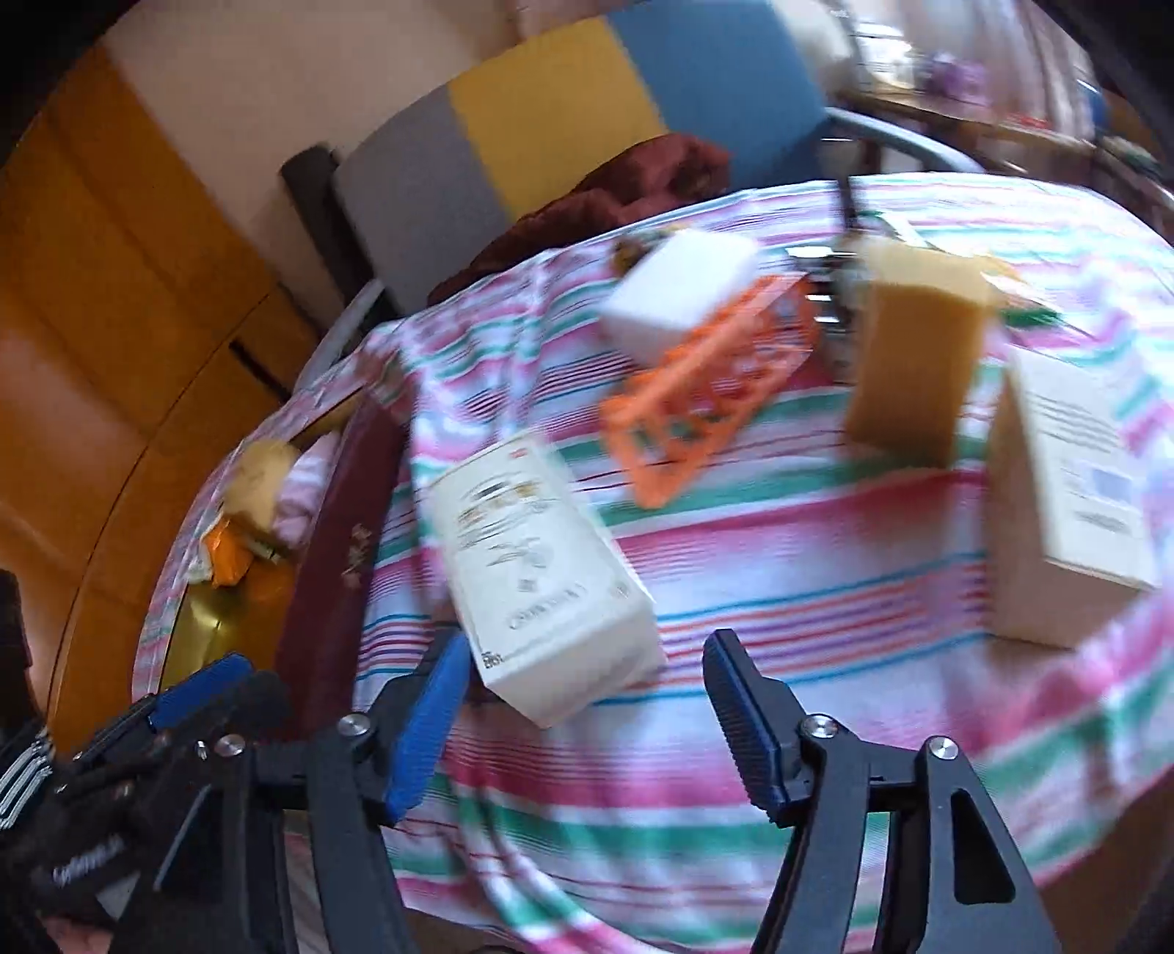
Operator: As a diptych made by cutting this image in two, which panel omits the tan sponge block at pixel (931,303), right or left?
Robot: Left
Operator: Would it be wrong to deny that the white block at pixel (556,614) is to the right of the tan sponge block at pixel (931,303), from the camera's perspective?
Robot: No
